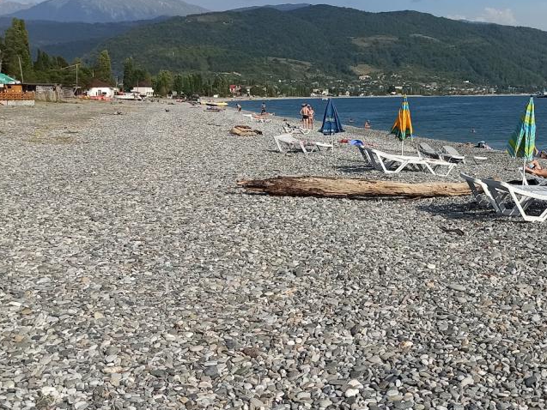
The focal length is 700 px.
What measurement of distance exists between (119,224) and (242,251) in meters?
2.68

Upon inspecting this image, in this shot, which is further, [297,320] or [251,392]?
[297,320]

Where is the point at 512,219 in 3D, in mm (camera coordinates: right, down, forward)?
(3942, 230, 11205)

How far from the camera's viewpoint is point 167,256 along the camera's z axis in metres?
8.98

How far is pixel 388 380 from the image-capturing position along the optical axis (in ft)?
17.0

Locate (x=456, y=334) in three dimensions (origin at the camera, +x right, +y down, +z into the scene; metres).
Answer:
(1.64, 1.17, 6.09)

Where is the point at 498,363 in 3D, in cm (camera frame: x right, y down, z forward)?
(182, 128, 544)

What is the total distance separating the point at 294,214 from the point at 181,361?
636cm

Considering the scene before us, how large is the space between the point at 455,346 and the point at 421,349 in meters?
0.31

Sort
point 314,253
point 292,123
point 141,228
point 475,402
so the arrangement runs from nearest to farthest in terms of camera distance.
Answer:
point 475,402 → point 314,253 → point 141,228 → point 292,123

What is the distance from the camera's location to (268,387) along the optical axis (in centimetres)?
513

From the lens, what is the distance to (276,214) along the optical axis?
1192cm

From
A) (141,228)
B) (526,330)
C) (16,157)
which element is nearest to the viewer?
(526,330)

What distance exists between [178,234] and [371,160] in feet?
31.3

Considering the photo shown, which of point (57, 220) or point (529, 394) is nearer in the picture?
point (529, 394)

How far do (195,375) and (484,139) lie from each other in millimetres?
47248

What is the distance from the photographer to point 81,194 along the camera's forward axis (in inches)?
558

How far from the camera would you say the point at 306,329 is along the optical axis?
6.27m

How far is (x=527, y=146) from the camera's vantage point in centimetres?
1368

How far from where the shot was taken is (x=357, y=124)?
236 feet

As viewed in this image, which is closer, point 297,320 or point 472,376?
point 472,376

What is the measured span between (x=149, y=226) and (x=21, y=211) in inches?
104

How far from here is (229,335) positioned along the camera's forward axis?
6.17 meters
